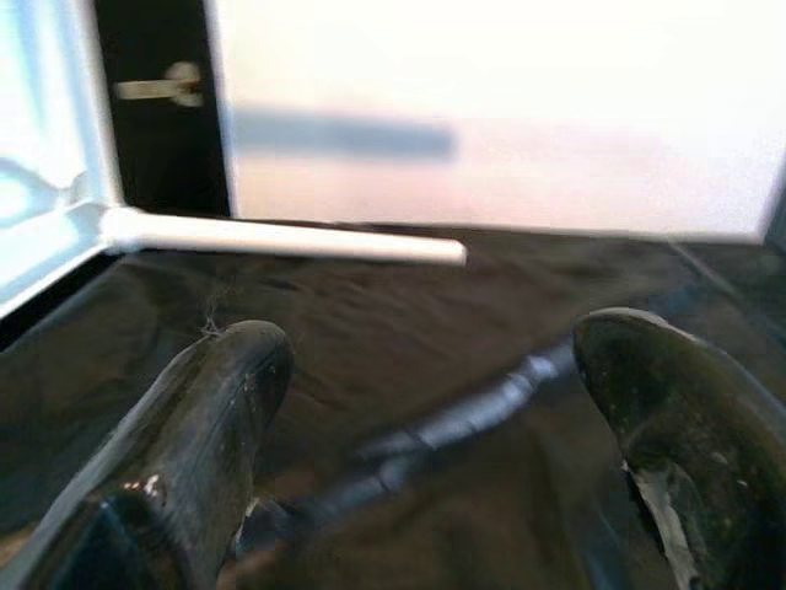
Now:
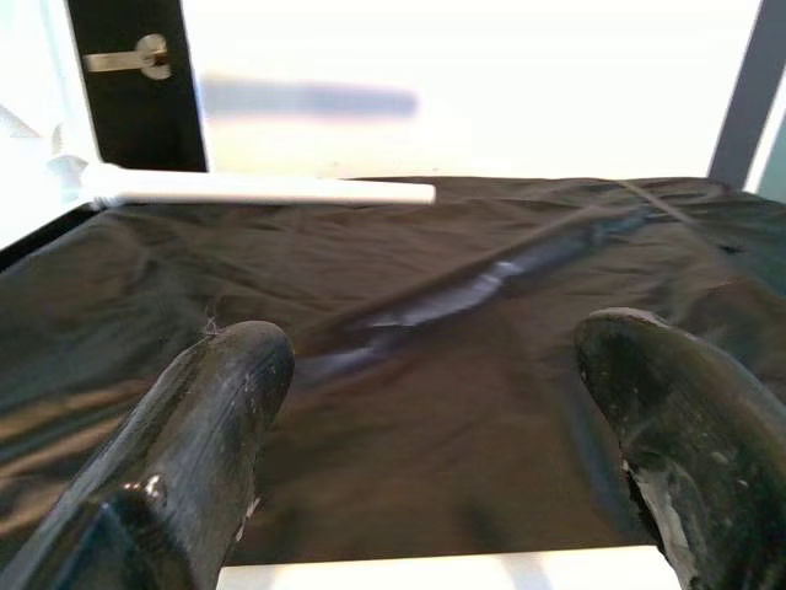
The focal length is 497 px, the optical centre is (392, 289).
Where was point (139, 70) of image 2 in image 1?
[171, 98]
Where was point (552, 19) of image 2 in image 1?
[600, 61]
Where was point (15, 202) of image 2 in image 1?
[27, 256]
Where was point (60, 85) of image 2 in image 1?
[83, 129]
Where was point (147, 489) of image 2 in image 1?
on the gripper
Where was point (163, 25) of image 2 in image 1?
[192, 50]
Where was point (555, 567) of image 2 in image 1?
out of view
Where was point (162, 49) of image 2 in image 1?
[196, 77]
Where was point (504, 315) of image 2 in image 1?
[533, 432]
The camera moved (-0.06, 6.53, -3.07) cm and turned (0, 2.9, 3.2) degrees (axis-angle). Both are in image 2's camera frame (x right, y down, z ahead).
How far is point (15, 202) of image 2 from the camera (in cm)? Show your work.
Same point in image 1: (27, 256)
Lens distortion: small
Without the rotation = (27, 256) rotated by (0, -2.9, -3.2) degrees = (-15, 277)
Parallax in y = 277 - 202 = 75 px
Pixels from centre = 277 - 289 = -12 px
Depth = (focal length · move down - pixels from centre · move ahead) / parallax = (497 · 6.53 - (-12) · (-3.07)) / 75 = (3245.41 - 36.84) / 75 = 3208.57 / 75 = 42.8 cm
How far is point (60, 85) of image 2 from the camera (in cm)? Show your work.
Same point in image 1: (83, 129)
Lens distortion: small
Without the rotation = (83, 129) rotated by (0, -2.9, -3.2) degrees = (38, 142)
Parallax in y = 142 - 85 = 57 px
Pixels from centre = 142 - 289 = -147 px
Depth = (focal length · move down - pixels from centre · move ahead) / parallax = (497 · 6.53 - (-147) · (-3.07)) / 57 = (3245.41 - 451.29) / 57 = 2794.12 / 57 = 49.0 cm
